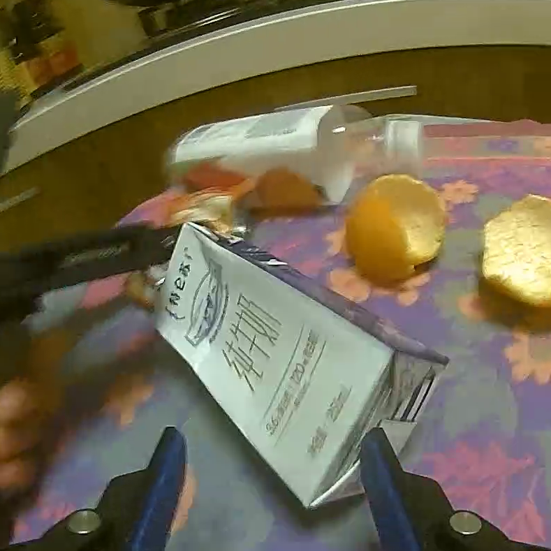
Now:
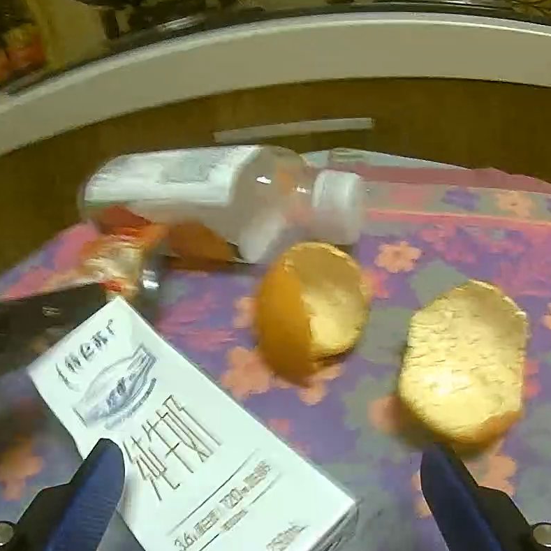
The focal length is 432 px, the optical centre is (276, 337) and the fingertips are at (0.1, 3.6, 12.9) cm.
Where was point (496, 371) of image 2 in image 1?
out of view
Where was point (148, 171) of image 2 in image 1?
[233, 131]
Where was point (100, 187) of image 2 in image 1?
[188, 149]
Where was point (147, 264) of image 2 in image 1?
[237, 213]
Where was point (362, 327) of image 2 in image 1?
[442, 240]
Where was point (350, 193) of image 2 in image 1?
[417, 137]
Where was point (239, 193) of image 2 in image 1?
[321, 141]
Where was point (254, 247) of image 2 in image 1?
[337, 189]
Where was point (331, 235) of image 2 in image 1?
[405, 172]
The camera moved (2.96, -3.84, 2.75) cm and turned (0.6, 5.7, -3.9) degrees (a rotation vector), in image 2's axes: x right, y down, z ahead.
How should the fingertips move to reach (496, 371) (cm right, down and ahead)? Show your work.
Same point in image 1: out of view, so can't triangulate
Depth by eye ≈ 15.7 cm
Right of the camera ≈ 8.8 cm
Down from the camera ≈ 1.4 cm
Offset = (right, down, depth) − fingertips = (8.8, 1.4, 15.7) − (0.1, 3.6, 12.9) = (8.7, -2.2, 2.8) cm
Between the fingers? no
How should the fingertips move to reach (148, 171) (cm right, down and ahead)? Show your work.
Same point in image 1: (233, 131)
Lens distortion: too large to triangulate
Depth by eye ≈ 23.8 cm
Right of the camera ≈ -7.7 cm
Down from the camera ≈ -10.0 cm
Offset = (right, down, depth) − fingertips = (-7.7, -10.0, 23.8) − (0.1, 3.6, 12.9) = (-7.8, -13.6, 10.9) cm
Between the fingers? no
